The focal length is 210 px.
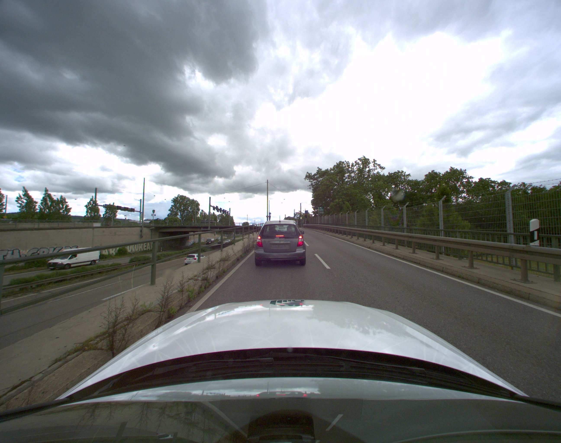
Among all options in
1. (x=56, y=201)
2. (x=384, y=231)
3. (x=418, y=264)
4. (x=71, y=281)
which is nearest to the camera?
(x=418, y=264)

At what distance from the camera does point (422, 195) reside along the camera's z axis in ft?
170

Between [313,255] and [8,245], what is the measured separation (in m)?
39.4

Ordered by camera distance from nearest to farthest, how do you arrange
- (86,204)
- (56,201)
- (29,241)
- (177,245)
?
(29,241) < (56,201) < (86,204) < (177,245)

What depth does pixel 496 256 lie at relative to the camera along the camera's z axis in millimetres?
6105

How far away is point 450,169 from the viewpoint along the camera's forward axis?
61661 mm

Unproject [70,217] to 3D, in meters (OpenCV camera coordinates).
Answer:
(-44.92, -0.54, 44.04)

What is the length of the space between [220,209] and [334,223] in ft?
156

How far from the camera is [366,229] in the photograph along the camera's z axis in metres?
15.4

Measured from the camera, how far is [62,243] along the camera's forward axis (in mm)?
32497

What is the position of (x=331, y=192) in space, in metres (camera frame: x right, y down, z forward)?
(8.45, -4.86, 37.74)

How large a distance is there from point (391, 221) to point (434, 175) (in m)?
62.7

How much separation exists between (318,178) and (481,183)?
40.4 metres

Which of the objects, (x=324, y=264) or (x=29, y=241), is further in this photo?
(x=29, y=241)

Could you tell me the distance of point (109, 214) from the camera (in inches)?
2140

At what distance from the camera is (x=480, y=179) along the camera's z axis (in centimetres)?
5704

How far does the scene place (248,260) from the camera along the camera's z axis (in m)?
8.31

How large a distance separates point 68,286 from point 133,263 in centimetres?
937

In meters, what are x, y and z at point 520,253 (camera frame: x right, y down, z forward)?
(5.18, 0.72, 4.61)

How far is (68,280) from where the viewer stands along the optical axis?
61.4 ft

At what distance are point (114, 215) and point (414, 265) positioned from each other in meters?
69.2

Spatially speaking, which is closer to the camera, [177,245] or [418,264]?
[418,264]
